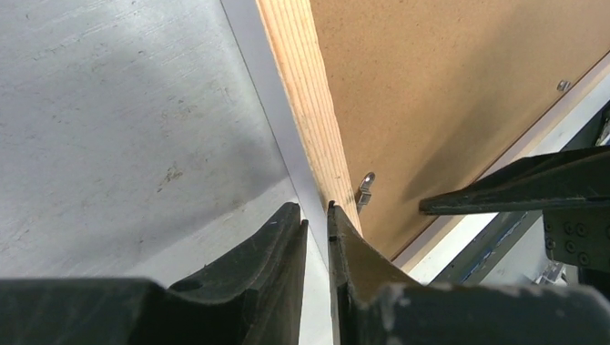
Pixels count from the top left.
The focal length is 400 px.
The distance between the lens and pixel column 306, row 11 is 11 centimeters.
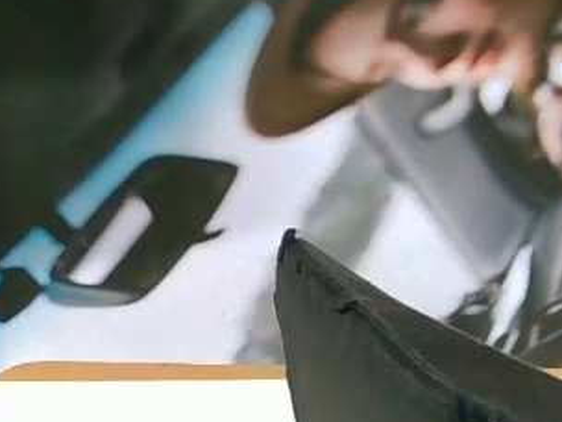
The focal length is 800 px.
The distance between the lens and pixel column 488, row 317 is 28 centimeters.
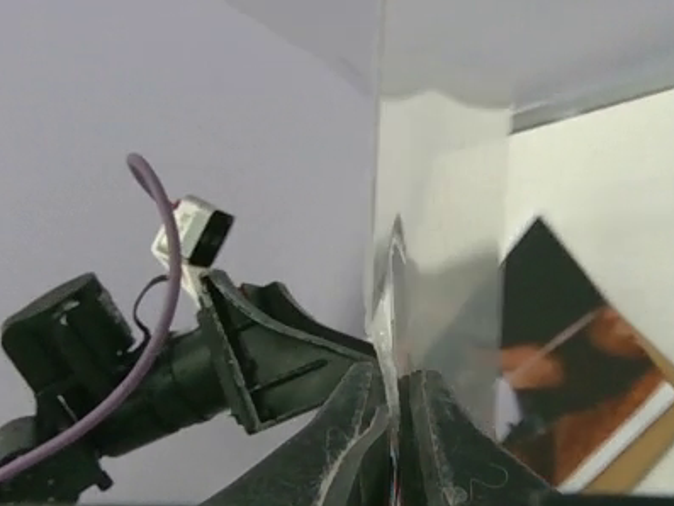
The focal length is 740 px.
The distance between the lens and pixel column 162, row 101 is 89 centimeters.
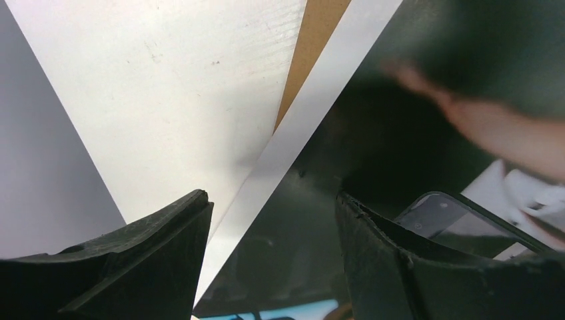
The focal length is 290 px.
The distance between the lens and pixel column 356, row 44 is 11 centimeters.
